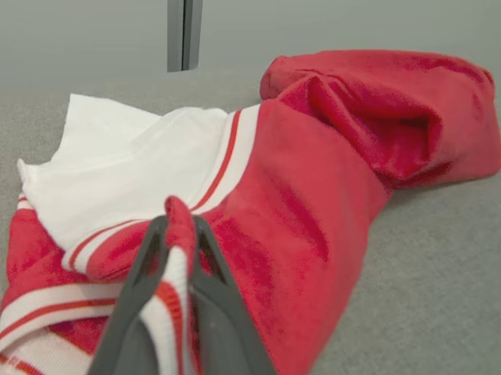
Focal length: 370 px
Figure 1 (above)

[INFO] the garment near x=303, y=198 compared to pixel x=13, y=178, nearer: the garment near x=303, y=198
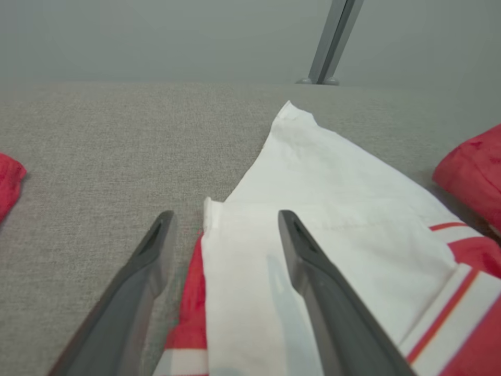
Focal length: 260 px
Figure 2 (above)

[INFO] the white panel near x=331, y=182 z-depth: 177 mm
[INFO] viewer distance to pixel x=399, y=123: 271 mm
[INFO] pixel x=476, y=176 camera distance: 167 mm
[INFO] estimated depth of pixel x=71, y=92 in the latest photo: 242 mm
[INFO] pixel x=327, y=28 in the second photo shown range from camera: 530 mm
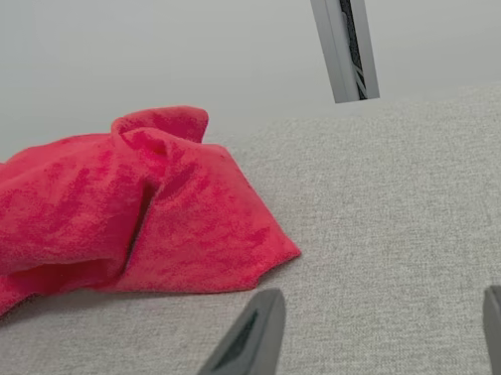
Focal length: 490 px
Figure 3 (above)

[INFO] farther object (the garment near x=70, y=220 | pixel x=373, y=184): pixel x=373, y=184
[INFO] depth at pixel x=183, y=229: 225 mm
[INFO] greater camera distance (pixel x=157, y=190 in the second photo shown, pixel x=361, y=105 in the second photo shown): pixel x=361, y=105 in the second photo shown
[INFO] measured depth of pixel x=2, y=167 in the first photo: 211 mm
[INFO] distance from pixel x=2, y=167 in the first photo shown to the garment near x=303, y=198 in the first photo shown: 183 mm
